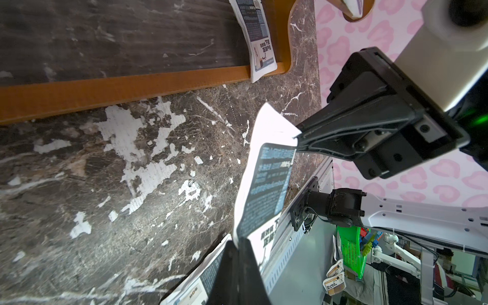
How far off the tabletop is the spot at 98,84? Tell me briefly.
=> Relative to the tabletop, the height of the spot at 98,84 is 0.9 in.
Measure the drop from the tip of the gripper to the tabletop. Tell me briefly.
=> To bring its tips level with the tabletop, the hand must descend 5.5 in.
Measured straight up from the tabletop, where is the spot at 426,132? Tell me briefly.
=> Relative to the tabletop, the height of the spot at 426,132 is 8.5 in.
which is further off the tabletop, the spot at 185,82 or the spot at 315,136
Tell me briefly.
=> The one that's higher is the spot at 315,136.
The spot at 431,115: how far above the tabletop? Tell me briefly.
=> Relative to the tabletop, the height of the spot at 431,115 is 8.7 in.
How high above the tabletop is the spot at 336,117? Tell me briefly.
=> Measured up from the tabletop, the spot at 336,117 is at 6.6 in.
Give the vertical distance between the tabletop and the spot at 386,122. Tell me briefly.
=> Measured up from the tabletop, the spot at 386,122 is at 7.7 in.
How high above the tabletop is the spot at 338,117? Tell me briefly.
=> The spot at 338,117 is 6.7 in above the tabletop.
